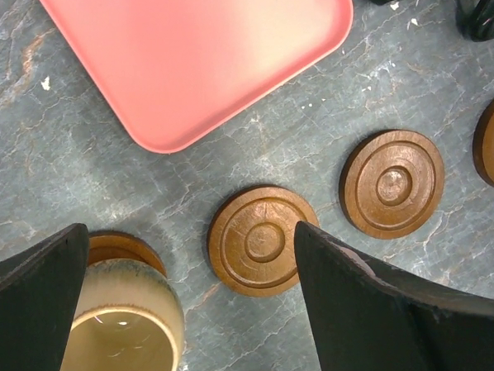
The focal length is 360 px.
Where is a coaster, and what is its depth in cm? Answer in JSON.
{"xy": [253, 227], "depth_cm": 33.4}
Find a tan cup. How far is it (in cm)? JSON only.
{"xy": [125, 335], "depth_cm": 30.5}
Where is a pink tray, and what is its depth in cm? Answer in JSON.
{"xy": [187, 49], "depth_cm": 29.7}
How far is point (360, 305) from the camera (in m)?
0.090
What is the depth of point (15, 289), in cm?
8.8
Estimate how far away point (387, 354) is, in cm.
7.7
